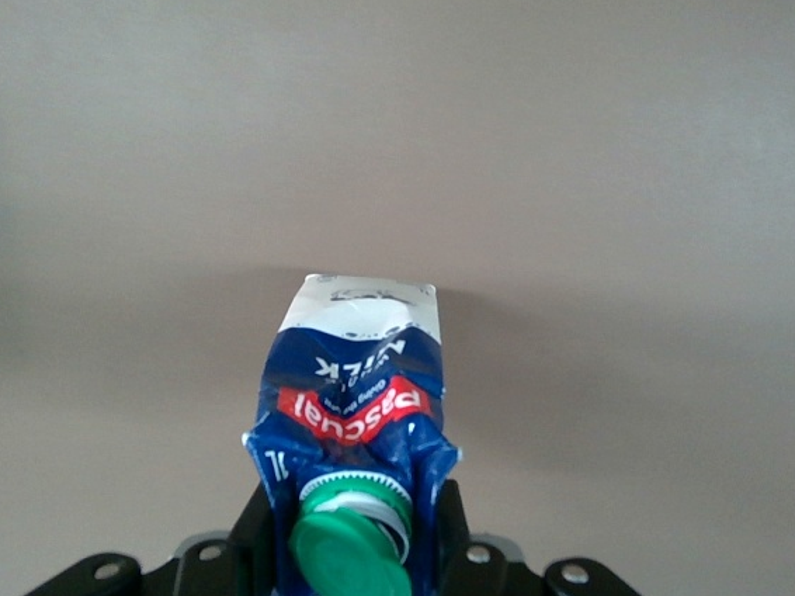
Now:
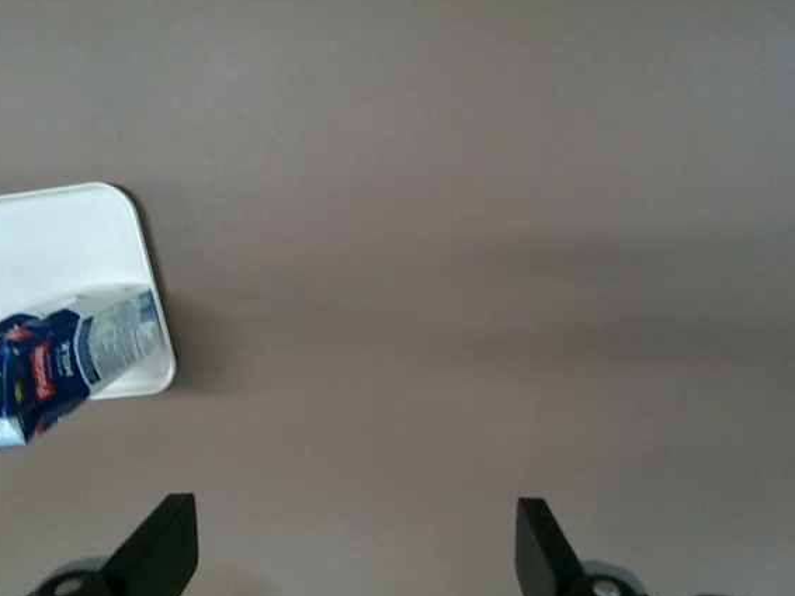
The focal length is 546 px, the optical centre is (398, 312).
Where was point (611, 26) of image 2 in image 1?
[624, 9]
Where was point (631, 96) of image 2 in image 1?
[632, 108]
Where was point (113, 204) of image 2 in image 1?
out of view
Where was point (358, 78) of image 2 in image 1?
[277, 2]
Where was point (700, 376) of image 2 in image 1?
[652, 480]
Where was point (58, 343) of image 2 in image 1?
out of view
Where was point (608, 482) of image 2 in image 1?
hidden
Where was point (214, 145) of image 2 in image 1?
[53, 52]
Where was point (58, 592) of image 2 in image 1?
on the gripper
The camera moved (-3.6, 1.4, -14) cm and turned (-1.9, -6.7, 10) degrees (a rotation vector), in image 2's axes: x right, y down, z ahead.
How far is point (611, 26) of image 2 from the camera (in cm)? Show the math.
Same point in image 1: (624, 9)
Lens distortion: small
Corrected for the turn = (624, 9) rotated by (1.9, 6.7, -10) degrees = (645, -75)
Disparity in y = -75 − 26 = -101 px
Pixels from centre = -75 − 312 = -387 px
Depth = (focal length × move down − pixels from centre × move ahead) / disparity = (546 × 1.4 − (-387) × (-14)) / (-101) = (764.4 − 5418) / (-101) = -4653.6 / (-101) = 46.1 cm
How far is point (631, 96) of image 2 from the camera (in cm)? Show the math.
Same point in image 1: (632, 108)
Lens distortion: small
Corrected for the turn = (632, 108) rotated by (1.9, 6.7, -10) degrees = (671, 29)
Disparity in y = 29 − 96 = -67 px
Pixels from centre = 29 − 312 = -283 px
Depth = (focal length × move down − pixels from centre × move ahead) / disparity = (546 × 1.4 − (-283) × (-14)) / (-67) = (764.4 − 3962) / (-67) = -3197.6 / (-67) = 47.7 cm
